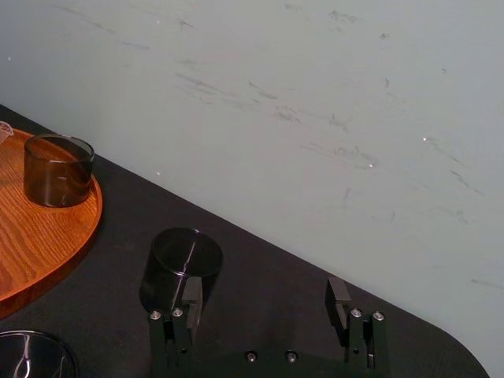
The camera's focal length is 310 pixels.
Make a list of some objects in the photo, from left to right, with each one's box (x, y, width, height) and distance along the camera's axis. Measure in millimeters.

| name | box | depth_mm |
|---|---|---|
| round wooden tray | [0, 130, 102, 188] | 290 |
| brown glass cup | [24, 134, 70, 73] | 319 |
| black cup | [140, 228, 83, 84] | 314 |

